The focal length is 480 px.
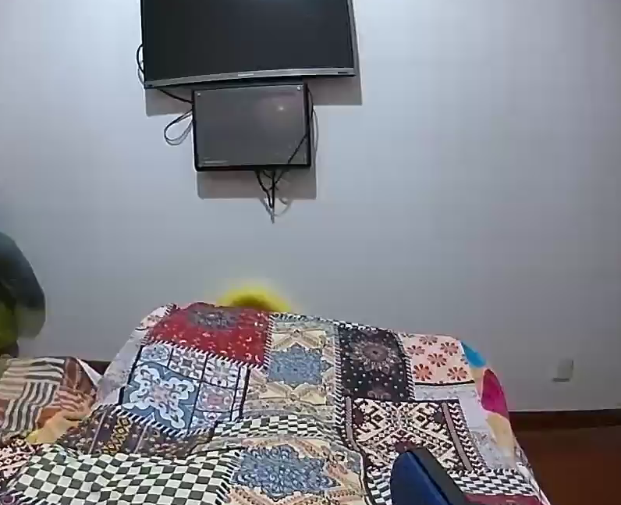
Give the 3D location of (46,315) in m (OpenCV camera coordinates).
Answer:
(-1.084, 0.247, 1.768)

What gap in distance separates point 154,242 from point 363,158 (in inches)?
32.05

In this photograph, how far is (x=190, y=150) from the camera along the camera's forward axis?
5.451 feet

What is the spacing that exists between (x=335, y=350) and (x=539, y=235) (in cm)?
111.4

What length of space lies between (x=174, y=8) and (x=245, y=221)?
2.679ft

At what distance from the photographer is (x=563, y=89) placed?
157.8 centimetres

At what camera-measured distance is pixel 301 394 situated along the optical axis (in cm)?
82.7

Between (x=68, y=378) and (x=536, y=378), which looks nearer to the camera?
(x=68, y=378)

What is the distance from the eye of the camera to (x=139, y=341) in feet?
2.978

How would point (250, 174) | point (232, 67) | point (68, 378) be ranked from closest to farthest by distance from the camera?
point (68, 378) → point (232, 67) → point (250, 174)

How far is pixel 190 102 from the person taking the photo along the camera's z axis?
5.359 ft

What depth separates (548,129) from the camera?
160.1 cm

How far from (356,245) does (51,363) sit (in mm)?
1065

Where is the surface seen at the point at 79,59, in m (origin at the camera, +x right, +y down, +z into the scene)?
(-0.842, -0.784, 1.618)

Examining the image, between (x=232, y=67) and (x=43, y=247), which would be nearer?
(x=232, y=67)

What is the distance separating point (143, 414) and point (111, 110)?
1.316 metres

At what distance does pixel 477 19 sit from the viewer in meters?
1.558

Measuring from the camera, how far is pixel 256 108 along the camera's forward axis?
1.560 m

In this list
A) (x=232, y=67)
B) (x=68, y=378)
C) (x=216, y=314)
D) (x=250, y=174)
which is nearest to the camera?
(x=216, y=314)

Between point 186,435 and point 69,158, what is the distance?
1.376m

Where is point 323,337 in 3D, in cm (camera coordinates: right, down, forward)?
(2.8, 17.2, 98.3)

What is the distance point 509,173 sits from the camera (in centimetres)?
163.2

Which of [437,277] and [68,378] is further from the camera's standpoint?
[437,277]
